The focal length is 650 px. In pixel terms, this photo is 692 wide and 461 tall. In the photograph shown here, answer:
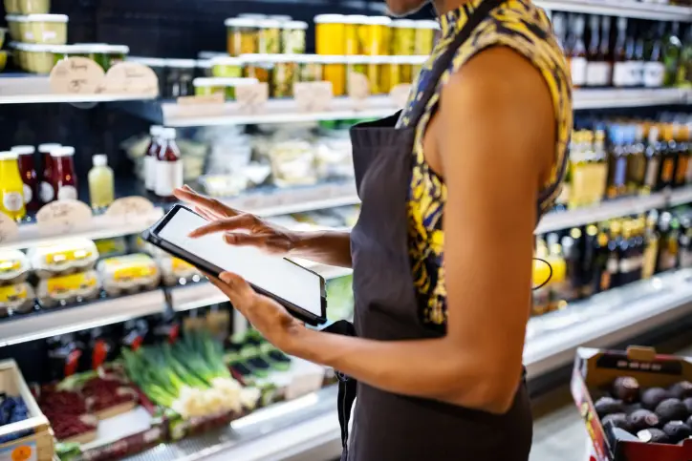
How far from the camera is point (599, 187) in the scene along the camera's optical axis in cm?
335

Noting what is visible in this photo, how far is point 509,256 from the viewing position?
0.77 meters

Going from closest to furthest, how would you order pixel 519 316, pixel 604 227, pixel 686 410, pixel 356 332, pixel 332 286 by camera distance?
pixel 519 316
pixel 356 332
pixel 686 410
pixel 332 286
pixel 604 227

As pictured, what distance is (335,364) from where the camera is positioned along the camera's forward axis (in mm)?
946

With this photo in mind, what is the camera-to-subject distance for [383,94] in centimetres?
251

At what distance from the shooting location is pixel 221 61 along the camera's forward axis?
6.96 feet

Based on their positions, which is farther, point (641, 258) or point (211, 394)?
point (641, 258)

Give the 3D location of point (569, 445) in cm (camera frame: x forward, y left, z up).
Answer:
(268, -92, -88)

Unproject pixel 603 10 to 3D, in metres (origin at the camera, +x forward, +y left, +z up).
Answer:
(3.08, -1.21, 1.04)

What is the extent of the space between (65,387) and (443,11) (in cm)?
183

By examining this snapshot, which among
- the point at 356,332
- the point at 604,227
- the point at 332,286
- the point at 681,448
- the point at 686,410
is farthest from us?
the point at 604,227

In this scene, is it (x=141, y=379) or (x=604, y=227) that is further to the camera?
(x=604, y=227)

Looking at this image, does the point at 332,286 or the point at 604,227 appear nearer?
the point at 332,286

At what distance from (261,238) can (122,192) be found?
105 cm

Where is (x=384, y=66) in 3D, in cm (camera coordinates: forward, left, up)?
(251, -15, 63)

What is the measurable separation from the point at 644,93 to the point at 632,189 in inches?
20.2

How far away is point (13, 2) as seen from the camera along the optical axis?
5.99 ft

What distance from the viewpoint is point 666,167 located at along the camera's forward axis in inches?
144

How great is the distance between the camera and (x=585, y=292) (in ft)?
11.6

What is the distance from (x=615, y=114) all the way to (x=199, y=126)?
2.75 meters

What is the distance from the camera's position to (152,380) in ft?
7.37

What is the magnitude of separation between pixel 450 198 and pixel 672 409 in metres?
1.67

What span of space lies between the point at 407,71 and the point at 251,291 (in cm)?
175
